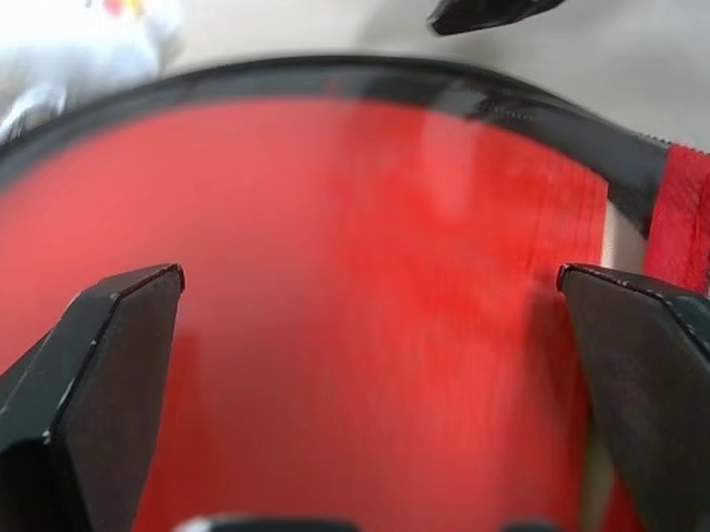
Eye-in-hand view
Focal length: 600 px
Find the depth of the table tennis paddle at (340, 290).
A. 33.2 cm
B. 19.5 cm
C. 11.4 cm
C.
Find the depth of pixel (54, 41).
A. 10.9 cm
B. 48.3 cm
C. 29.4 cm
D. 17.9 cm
D.
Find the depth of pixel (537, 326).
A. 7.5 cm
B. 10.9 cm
B.
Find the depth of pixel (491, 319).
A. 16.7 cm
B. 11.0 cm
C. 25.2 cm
B.
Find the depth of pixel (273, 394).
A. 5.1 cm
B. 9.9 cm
B.
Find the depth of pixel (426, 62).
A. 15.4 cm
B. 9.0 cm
A.
